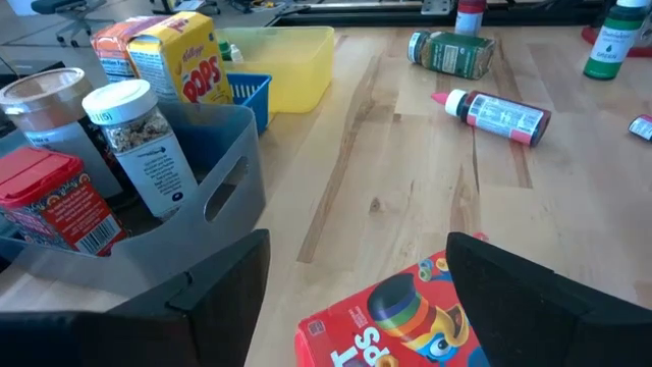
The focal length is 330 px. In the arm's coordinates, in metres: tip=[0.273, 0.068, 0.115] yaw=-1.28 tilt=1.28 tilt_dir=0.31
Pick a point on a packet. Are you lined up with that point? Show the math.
Packet: at (401, 321)
Where the gripper would land if lowered vertically: (364, 353)
Error right in the picture ≈ 0.020 m
Error up in the picture ≈ 0.014 m
Picture right, in the arm's axes = (cos(yaw), sin(yaw)) = (cos(-1.28), sin(-1.28)) = (0.287, -0.958)
Picture up, in the arm's axes = (-sin(yaw), cos(yaw)) = (0.958, 0.287)
Move = error right × picture right + error up × picture up = 0.020 × (0.287, -0.958) + 0.014 × (0.958, 0.287) = (0.019, -0.015) m
Target = tip + move = (0.273, 0.068) + (0.019, -0.015) = (0.292, 0.053) m
Length of the move = √(0.019² + (-0.015)²) = 0.024 m
Lined up (within 0.02 m)? 0.024 ≥ 0.02, so no
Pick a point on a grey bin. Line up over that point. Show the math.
Grey bin: at (153, 254)
Where the gripper would land if lowered vertically: (364, 353)
Error right in the picture ≈ -0.108 m
Error up in the picture ≈ 0.044 m
Picture right, in the arm's axes = (cos(yaw), sin(yaw)) = (cos(-1.28), sin(-1.28)) = (0.287, -0.958)
Picture up, in the arm's axes = (-sin(yaw), cos(yaw)) = (0.958, 0.287)
Move = error right × picture right + error up × picture up = -0.108 × (0.287, -0.958) + 0.044 × (0.958, 0.287) = (0.011, 0.116) m
Target = tip + move = (0.273, 0.068) + (0.011, 0.116) = (0.284, 0.184) m
Length of the move = √(0.011² + 0.116²) = 0.117 m
Lined up before moving (within 0.02 m)? 0.117 ≥ 0.02, so no
